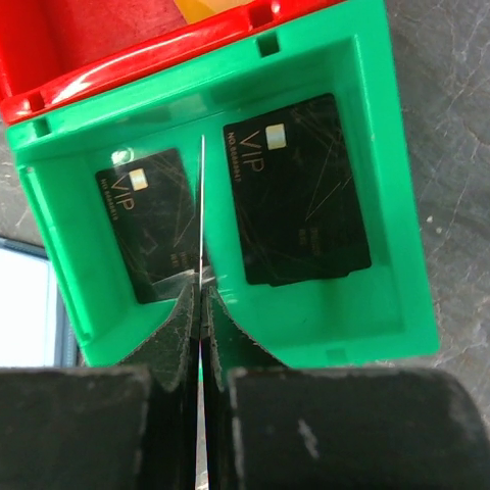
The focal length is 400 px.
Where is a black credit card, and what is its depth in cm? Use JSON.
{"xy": [296, 203], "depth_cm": 20.2}
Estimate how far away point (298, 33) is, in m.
0.124
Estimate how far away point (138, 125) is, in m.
0.178
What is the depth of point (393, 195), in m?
0.129
